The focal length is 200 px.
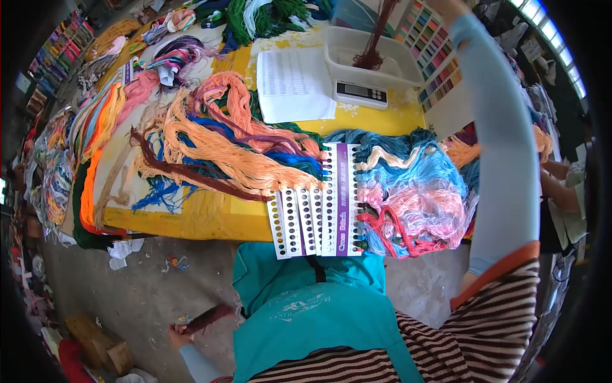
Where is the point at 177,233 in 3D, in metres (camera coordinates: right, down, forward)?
(-0.293, 0.109, 0.400)

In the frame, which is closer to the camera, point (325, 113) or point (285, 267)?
point (325, 113)

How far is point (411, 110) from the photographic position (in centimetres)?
49.1

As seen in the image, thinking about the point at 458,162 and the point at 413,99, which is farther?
the point at 413,99

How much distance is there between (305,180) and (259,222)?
0.443ft

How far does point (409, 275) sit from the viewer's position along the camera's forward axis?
101.9cm

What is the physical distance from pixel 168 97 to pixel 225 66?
210 mm

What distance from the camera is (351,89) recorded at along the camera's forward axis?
1.527 feet

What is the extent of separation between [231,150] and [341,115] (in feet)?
0.943

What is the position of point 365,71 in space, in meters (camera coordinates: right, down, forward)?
(0.173, -0.300, 0.426)

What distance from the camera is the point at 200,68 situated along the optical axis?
508 mm

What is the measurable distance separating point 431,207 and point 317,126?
34.3 cm

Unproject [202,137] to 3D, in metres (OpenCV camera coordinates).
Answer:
(-0.236, -0.123, 0.433)

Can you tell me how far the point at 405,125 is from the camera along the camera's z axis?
1.545 ft

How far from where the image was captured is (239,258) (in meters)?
0.534

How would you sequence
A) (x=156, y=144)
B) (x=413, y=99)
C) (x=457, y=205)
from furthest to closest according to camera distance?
(x=413, y=99) → (x=156, y=144) → (x=457, y=205)

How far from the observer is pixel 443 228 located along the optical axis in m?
0.385

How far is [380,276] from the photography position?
0.496 metres

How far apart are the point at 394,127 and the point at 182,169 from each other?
1.823 ft

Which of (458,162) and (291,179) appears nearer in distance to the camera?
(291,179)

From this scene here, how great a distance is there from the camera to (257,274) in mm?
510

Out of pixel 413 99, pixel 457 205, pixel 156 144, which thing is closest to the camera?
pixel 457 205

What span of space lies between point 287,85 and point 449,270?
1.570m
